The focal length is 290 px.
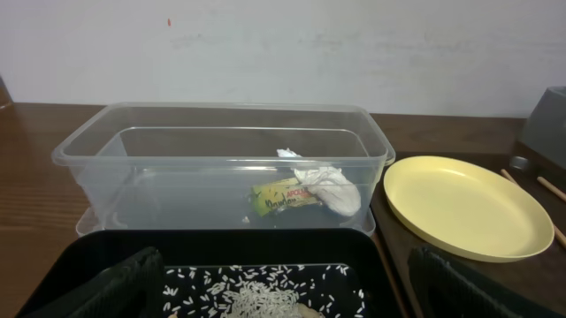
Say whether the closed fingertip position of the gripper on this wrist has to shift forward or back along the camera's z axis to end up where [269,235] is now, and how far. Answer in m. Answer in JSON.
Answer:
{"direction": "forward", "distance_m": 0.168}

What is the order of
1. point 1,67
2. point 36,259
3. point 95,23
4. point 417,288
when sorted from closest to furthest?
1. point 417,288
2. point 36,259
3. point 95,23
4. point 1,67

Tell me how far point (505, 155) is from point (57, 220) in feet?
2.111

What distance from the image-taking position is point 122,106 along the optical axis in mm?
341

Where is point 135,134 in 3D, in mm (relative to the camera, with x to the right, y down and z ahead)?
(-189, -32, 362)

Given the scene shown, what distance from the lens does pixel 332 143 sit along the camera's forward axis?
38.6cm

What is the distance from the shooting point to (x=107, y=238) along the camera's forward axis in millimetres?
251

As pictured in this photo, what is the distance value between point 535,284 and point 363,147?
0.208m

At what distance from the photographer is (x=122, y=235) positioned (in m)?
0.252

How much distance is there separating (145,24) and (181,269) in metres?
0.451

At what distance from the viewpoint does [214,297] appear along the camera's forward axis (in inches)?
9.66

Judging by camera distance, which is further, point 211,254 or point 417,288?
point 211,254

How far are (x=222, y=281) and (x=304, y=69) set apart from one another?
42.5 cm

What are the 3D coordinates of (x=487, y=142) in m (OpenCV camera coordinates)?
(0.371, -0.031, 0.521)

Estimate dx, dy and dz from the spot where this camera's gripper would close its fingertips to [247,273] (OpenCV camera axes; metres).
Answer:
(-0.034, 0.072, 0.172)

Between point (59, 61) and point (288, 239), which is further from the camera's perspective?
point (59, 61)

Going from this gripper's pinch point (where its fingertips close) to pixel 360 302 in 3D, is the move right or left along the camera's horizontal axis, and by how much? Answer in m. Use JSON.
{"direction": "right", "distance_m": 0.066}

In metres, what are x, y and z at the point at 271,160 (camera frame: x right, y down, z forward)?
(-0.013, 0.001, 0.259)

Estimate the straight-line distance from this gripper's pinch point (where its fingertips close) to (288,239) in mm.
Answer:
176

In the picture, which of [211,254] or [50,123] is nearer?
[211,254]

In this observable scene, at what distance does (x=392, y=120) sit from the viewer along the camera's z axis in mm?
587

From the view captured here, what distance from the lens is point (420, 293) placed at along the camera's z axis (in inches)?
3.38

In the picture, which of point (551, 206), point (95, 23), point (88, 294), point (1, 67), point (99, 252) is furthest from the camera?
point (1, 67)

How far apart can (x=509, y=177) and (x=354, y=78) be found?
0.309m

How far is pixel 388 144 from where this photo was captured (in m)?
0.280

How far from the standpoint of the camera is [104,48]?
0.531 metres

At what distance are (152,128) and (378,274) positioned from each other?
12.17 inches
